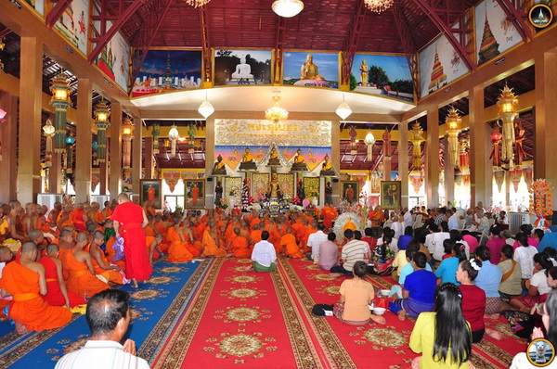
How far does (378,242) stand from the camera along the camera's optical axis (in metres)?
8.19

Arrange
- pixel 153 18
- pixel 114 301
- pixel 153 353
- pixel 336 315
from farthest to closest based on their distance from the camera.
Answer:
pixel 153 18
pixel 336 315
pixel 153 353
pixel 114 301

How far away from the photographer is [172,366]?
3514 mm

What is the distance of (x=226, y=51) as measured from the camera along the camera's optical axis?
16797 millimetres

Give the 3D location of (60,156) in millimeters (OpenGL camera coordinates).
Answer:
(-8810, 1146, -17297)

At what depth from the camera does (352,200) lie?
61.2ft

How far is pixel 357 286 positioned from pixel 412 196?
25.6 m

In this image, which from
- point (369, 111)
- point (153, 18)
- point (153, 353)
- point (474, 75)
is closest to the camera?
point (153, 353)

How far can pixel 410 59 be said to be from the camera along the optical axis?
55.6ft

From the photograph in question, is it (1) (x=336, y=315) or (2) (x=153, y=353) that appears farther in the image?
(1) (x=336, y=315)

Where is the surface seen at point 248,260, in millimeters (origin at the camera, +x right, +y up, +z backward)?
(-628, -1593, -8891)

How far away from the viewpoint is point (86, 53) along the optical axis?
38.1 ft

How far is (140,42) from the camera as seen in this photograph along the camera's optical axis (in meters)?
16.1

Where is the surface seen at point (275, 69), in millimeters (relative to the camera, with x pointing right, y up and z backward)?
(-126, 4430, -16516)

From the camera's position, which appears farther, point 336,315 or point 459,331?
point 336,315

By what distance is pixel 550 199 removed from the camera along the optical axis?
9180 mm

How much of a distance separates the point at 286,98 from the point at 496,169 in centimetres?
1143

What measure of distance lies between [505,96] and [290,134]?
10.3m

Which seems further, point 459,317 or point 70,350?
point 70,350

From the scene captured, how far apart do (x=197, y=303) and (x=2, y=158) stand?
12.0m

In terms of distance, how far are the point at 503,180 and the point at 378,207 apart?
8905 mm

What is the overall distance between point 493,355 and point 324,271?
4.05m

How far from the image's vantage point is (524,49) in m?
10.4
